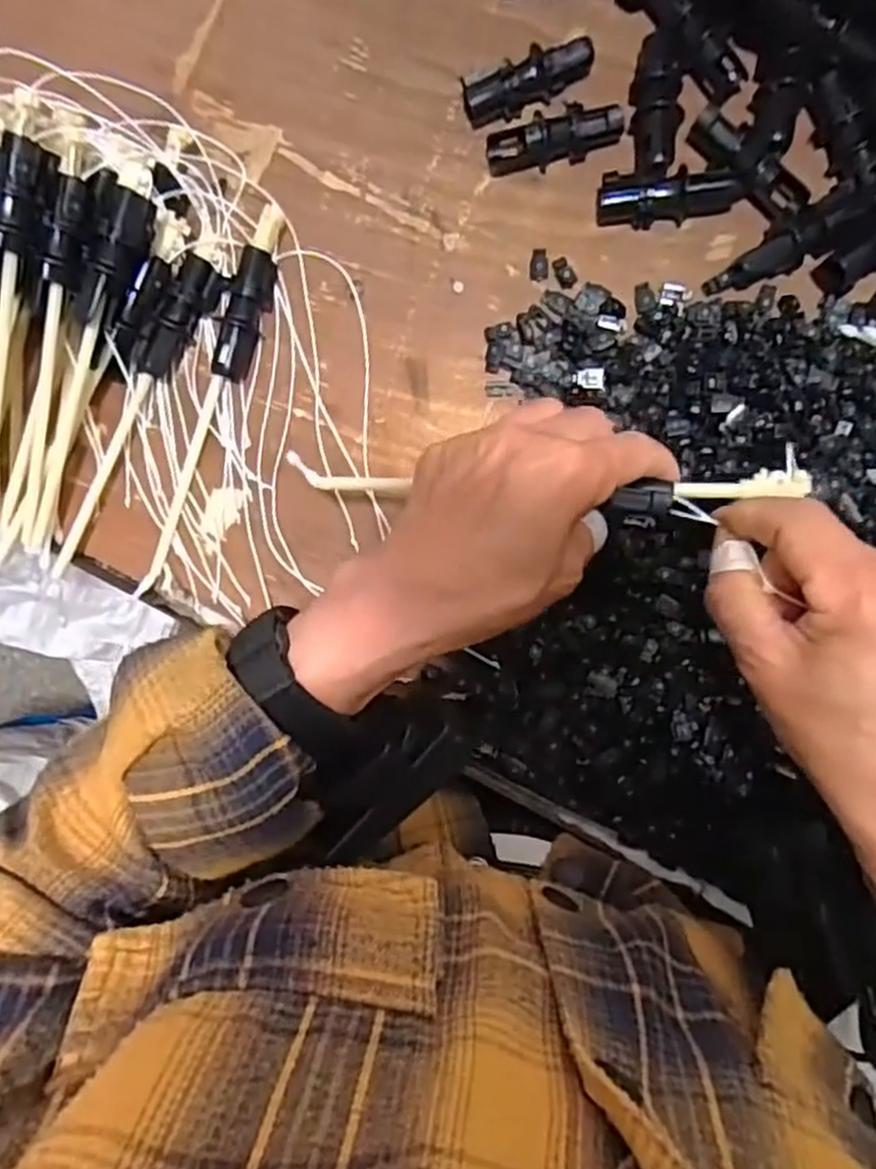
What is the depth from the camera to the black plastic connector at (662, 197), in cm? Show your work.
Edge pixels: (595, 204), (746, 190)
Real size across the line of sight ~ 7.5 cm
Size in pixels = sqrt((746 - 595)**2 + (204 - 190)**2) = 152 px
Focal length ~ 780 px
Depth = focal length * real size / size in pixels = 780 * 7.5 / 152 = 38.5 cm
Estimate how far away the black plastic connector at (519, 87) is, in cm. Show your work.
Edge pixels: (464, 111), (593, 46)
Real size across the line of sight ~ 7.3 cm
Size in pixels = sqrt((593 - 464)**2 + (111 - 46)**2) = 144 px
Depth = focal length * real size / size in pixels = 780 * 7.3 / 144 = 39.5 cm
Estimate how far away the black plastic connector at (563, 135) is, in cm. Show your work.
Edge pixels: (485, 157), (624, 119)
Real size across the line of sight ~ 7.3 cm
Size in pixels = sqrt((624 - 485)**2 + (157 - 119)**2) = 144 px
Depth = focal length * real size / size in pixels = 780 * 7.3 / 144 = 39.5 cm
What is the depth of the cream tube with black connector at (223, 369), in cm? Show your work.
Edge pixels: (276, 206), (147, 593)
Real size across the line of sight ~ 21.4 cm
Size in pixels = sqrt((276 - 147)**2 + (593 - 206)**2) = 408 px
Depth = focal length * real size / size in pixels = 780 * 21.4 / 408 = 40.9 cm
